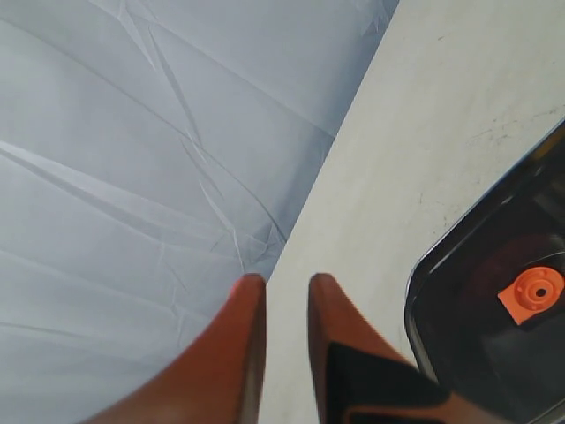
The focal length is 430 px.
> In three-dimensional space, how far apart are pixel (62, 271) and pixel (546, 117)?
63.3 centimetres
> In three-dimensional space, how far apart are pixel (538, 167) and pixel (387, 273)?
19.1 centimetres
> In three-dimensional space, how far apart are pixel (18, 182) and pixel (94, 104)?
14.9 centimetres
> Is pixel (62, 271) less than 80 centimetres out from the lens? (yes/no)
yes
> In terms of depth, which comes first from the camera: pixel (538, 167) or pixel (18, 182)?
pixel (538, 167)
